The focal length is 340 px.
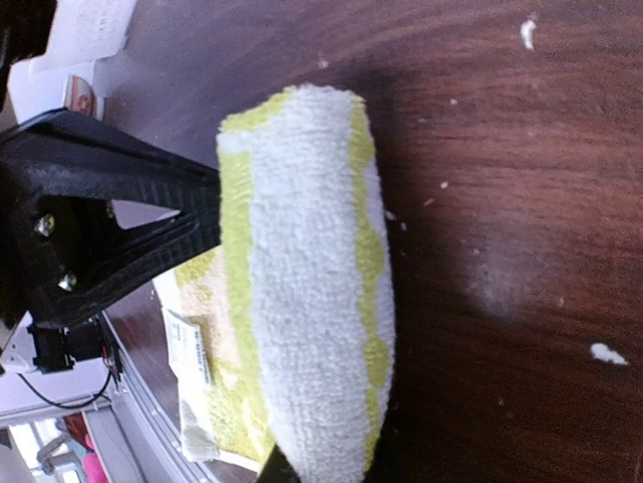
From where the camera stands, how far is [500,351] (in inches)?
2.62

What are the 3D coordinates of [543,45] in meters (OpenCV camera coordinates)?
(0.045, -0.040, 0.053)

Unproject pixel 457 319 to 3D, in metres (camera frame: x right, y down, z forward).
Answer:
(0.031, 0.019, 0.074)

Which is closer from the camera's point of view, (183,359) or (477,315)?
(477,315)

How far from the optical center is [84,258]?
97 mm

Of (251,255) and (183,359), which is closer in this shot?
(251,255)

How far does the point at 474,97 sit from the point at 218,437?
6.42 inches

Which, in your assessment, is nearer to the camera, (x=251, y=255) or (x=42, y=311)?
(x=251, y=255)

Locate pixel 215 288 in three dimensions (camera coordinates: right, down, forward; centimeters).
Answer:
(-4.2, 1.9, 12.5)

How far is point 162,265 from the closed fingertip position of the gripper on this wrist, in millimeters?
71

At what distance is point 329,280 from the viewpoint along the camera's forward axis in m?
0.063

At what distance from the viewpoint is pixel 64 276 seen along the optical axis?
0.285ft

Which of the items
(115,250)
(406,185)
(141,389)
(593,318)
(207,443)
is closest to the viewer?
(593,318)

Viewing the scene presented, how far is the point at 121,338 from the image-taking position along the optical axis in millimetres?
388

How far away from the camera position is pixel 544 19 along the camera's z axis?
0.051 meters

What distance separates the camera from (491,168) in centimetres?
6.5

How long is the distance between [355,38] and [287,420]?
98mm

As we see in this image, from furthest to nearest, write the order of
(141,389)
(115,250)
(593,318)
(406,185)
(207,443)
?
(141,389), (207,443), (115,250), (406,185), (593,318)

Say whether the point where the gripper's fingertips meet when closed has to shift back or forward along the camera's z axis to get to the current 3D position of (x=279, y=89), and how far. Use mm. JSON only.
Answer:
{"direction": "forward", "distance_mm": 19}

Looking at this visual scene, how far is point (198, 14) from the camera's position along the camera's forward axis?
0.521 ft

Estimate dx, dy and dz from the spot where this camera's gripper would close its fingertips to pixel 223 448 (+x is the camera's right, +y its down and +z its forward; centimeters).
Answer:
(-5.0, 4.3, 4.2)

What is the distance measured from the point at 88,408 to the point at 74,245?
803mm

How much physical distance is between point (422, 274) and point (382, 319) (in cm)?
2.0

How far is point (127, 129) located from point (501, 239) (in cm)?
32.6

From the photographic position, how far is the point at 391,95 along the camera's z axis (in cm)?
8.1

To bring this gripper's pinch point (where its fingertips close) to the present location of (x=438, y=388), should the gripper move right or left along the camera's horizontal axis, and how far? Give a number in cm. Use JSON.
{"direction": "right", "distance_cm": 2.7}

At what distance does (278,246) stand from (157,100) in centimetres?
20.5
